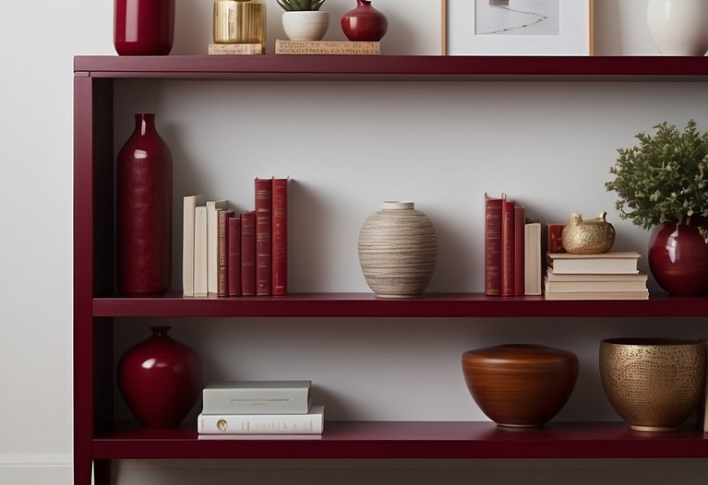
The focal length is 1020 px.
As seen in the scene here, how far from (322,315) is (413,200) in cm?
48

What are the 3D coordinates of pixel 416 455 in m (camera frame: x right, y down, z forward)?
(0.17, 0.56, 2.73)

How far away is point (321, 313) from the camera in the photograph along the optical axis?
8.92 feet

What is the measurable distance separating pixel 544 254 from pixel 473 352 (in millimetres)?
365

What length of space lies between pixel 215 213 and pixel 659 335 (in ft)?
4.35

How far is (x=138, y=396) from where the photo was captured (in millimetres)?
2849

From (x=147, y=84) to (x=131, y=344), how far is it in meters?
0.76

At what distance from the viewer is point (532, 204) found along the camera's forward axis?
295cm

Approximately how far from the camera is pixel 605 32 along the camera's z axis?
2.90m

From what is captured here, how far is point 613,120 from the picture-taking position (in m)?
2.92

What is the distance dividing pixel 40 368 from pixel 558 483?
155 centimetres

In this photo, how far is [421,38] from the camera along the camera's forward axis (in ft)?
9.61

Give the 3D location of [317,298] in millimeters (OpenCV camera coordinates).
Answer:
(-99, 150, 2789)

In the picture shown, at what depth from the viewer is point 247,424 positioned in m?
2.78

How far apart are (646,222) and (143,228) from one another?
1.36m

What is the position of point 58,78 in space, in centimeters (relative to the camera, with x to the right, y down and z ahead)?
(-86, -48, 302)

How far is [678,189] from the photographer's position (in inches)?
103

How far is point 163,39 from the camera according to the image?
9.20ft
